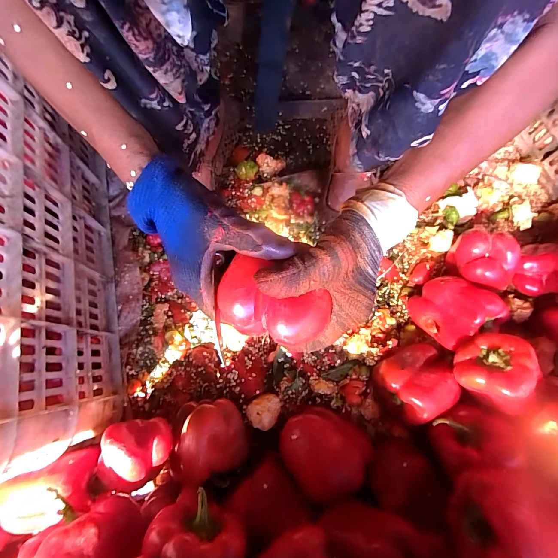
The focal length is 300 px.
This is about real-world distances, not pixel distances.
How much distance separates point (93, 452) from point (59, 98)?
36.4 cm

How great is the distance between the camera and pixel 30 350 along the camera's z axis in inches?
11.36

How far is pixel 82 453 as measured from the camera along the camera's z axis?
34.3cm

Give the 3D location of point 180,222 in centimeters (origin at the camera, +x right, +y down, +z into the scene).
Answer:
(-7.4, -4.3, 22.7)

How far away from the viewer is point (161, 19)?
0.17m

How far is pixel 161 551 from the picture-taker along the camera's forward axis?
9.86 inches

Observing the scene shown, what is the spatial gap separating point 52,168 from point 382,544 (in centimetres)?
55.2

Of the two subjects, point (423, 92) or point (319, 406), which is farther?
point (319, 406)

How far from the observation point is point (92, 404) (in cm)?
35.7

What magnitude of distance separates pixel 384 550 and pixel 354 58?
0.40m

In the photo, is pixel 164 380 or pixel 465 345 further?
pixel 164 380

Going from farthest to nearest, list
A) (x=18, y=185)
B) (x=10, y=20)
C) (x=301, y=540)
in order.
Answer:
(x=18, y=185) → (x=301, y=540) → (x=10, y=20)

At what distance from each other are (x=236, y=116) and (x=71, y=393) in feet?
1.39

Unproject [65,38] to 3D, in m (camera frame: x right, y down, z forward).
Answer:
(-0.118, -0.133, 0.166)

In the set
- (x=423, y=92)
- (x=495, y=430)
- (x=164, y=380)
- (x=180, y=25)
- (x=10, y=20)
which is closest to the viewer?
(x=423, y=92)

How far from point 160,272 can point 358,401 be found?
34.1cm

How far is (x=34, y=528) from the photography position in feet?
1.10

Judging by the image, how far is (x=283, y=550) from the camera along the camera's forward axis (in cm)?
27.1

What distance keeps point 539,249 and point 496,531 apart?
0.37m

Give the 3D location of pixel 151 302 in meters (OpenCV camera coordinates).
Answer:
(-0.194, 0.036, 0.458)

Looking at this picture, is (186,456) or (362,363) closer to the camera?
(186,456)

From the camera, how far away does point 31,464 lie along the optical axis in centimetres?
27.2

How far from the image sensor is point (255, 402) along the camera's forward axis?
38.7 centimetres
